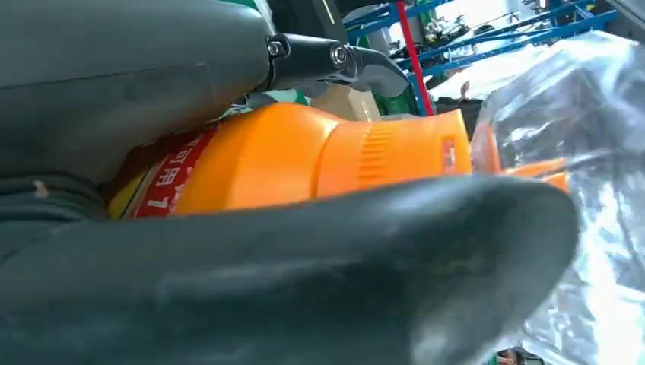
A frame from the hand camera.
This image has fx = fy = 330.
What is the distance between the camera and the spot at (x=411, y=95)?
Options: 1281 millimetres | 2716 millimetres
2716 millimetres
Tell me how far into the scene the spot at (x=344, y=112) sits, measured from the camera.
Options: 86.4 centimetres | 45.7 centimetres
86.4 centimetres
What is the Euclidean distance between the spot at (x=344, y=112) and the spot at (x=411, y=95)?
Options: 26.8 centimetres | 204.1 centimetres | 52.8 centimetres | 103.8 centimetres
204.1 centimetres
